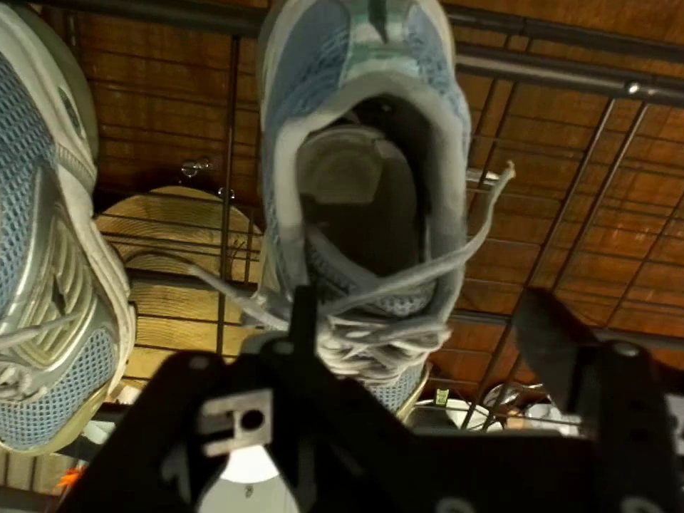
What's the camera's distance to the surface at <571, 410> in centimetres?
13.7 centimeters

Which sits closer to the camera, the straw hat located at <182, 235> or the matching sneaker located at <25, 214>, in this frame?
the matching sneaker

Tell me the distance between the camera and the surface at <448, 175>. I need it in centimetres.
18.1 centimeters

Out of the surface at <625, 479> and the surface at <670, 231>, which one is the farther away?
the surface at <670, 231>

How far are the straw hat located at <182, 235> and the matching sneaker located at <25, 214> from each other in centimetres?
39.8 centimeters

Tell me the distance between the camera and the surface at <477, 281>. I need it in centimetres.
71.6 centimeters

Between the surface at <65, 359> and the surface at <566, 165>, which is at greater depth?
the surface at <566, 165>

